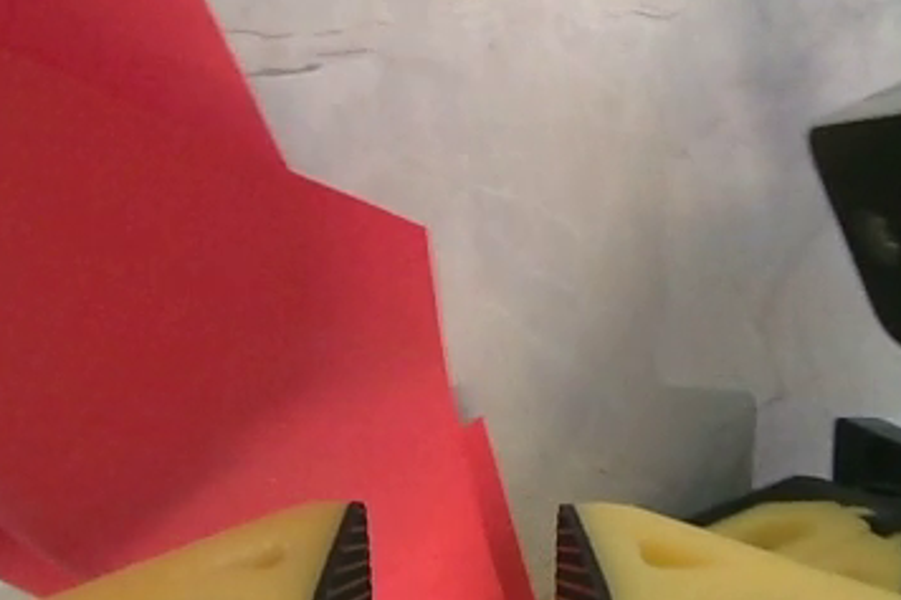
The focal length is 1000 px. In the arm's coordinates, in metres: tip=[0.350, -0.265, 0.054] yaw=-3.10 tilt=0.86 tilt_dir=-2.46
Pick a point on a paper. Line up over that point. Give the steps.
Paper: at (72, 337)
Where the gripper would land: (259, 476)
Error right in the image ≈ -0.023 m
Error up in the image ≈ 0.019 m
Image right, in the arm's axes = (cos(yaw), sin(yaw)) = (cos(-3.10), sin(-3.10)) = (-0.999, -0.042)
Image up, in the arm's axes = (-sin(yaw), cos(yaw)) = (0.042, -0.999)
Move = error right × image right + error up × image up = -0.023 × (-0.999, -0.042) + 0.019 × (0.042, -0.999) = (0.024, -0.018) m
Goal = tip + move = (0.350, -0.265) + (0.024, -0.018) = (0.374, -0.283) m
Distance to move = √(0.024² + (-0.018)²) = 0.030 m
Lined up before the move (within 0.02 m)? 0.030 ≥ 0.02, so no
